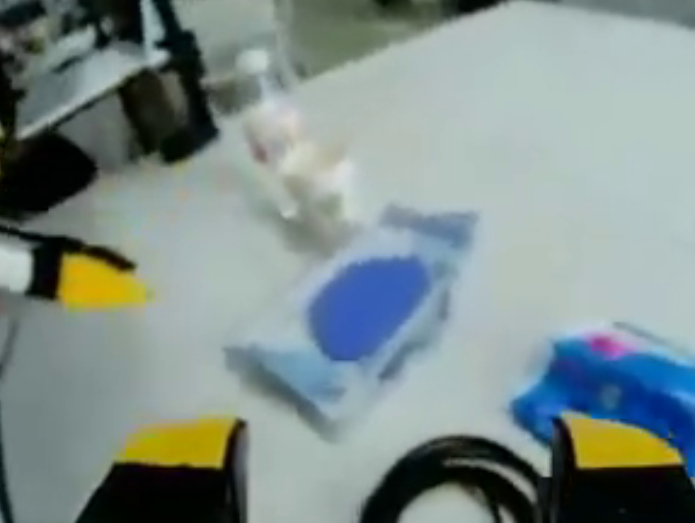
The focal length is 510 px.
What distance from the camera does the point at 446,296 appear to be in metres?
0.384

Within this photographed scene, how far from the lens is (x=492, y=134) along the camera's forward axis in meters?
0.579

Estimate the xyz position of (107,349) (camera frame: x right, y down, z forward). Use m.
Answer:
(-0.224, 0.088, 0.441)

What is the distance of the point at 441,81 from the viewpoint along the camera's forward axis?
29.29 inches

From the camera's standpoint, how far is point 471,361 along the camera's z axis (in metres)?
0.346

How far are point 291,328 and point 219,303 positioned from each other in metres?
0.094

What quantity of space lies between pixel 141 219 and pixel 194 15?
1.894 metres

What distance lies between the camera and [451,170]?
1.767 ft

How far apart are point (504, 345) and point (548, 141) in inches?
11.60

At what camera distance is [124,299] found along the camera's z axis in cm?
27.6

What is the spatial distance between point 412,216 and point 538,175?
149mm

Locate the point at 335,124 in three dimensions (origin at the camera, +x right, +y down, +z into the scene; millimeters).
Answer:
(-18, -191, 700)

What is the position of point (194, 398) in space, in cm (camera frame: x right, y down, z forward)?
(-11.8, 10.8, 37.6)

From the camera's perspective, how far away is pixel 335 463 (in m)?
0.309

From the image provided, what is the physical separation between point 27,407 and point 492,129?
0.593 meters

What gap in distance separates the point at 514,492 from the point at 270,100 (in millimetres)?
390

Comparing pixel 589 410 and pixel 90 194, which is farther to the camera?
pixel 90 194

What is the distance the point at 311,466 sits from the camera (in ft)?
1.022

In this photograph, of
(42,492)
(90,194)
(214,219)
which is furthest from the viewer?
(90,194)

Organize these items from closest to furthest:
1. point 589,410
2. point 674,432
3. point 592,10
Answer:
point 674,432 → point 589,410 → point 592,10

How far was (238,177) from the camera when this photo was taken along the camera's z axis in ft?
2.113

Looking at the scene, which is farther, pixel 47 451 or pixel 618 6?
pixel 618 6

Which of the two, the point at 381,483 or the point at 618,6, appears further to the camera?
the point at 618,6
